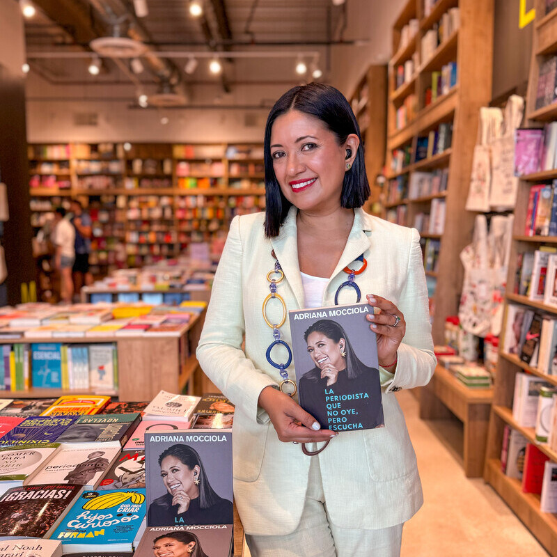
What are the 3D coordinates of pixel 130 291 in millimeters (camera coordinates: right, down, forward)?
(-1601, 139, 5719)

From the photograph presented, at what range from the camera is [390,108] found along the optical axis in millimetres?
6309

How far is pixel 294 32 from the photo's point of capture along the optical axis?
1149 centimetres

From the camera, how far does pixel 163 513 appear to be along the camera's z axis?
44.0 inches

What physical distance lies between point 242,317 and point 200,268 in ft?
19.8

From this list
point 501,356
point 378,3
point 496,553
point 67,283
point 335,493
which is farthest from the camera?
point 67,283

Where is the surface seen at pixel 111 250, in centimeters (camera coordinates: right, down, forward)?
(-390, -66, 1237)

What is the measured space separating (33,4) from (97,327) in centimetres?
558

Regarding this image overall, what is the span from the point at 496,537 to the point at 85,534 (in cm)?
235

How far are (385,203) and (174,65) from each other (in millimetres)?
6330

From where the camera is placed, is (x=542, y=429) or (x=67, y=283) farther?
(x=67, y=283)

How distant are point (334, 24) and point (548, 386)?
32.9 feet

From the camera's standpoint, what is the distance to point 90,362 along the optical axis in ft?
10.8

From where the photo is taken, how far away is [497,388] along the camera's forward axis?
3191 mm

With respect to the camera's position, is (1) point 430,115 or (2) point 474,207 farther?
(1) point 430,115

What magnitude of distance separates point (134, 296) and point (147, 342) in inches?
103

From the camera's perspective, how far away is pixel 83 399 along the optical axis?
201 cm

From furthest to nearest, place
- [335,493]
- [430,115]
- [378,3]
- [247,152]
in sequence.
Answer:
[247,152] → [378,3] → [430,115] → [335,493]

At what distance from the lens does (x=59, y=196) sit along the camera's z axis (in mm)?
12320

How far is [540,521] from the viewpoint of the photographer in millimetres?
2646

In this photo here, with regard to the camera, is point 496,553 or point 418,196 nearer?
point 496,553

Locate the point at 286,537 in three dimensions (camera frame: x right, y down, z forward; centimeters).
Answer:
(2, 61, 125)

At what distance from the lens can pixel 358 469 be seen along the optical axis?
1241 millimetres
